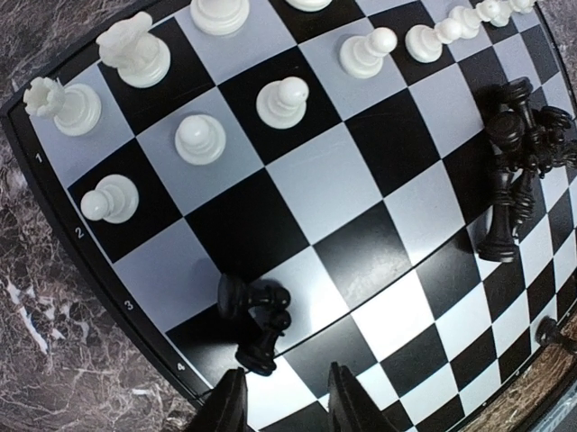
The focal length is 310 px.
(1) Please report the distance between the lens and the point at x=59, y=408. Use centimeters.
Solution: 11.7 cm
(2) Give the depth of the point at x=42, y=324 relative to the camera. Use centimeters.
Solution: 11.0 cm
(3) In this picture, how far from the camera is the point at x=167, y=13 (centimeters)?
Solution: 8.7 cm
(4) Need depth of the point at x=243, y=216 from the camera. Use centimeters.
Solution: 10.2 cm
(5) Is the point at x=188, y=419 less than 21 cm from the camera? Reply YES or NO.
Solution: YES
(6) Tell me the distance between the point at x=243, y=216 and the point at x=529, y=274. Use centimeters.
Solution: 15.9 cm
